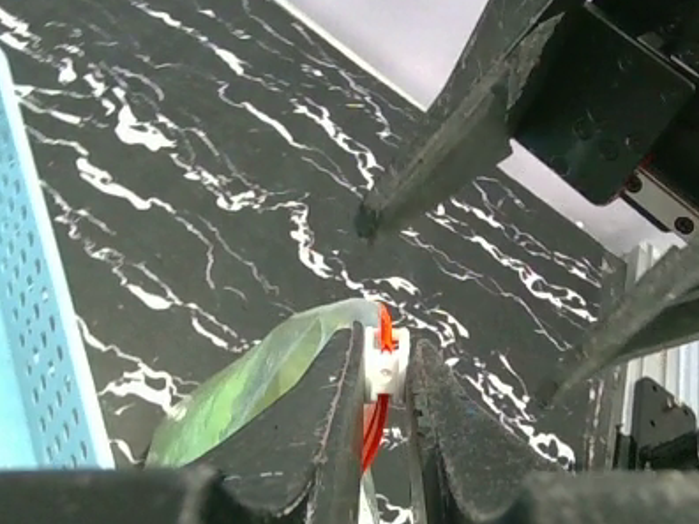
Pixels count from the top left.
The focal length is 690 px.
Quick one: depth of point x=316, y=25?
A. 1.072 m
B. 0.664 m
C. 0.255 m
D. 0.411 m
B
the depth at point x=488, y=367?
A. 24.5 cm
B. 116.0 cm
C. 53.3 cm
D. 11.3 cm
C
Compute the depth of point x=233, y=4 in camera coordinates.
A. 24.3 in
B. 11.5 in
A
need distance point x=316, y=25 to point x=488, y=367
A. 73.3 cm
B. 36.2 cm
B
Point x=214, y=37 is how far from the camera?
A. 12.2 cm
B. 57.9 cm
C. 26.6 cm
B
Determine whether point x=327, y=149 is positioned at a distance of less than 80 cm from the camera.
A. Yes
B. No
A
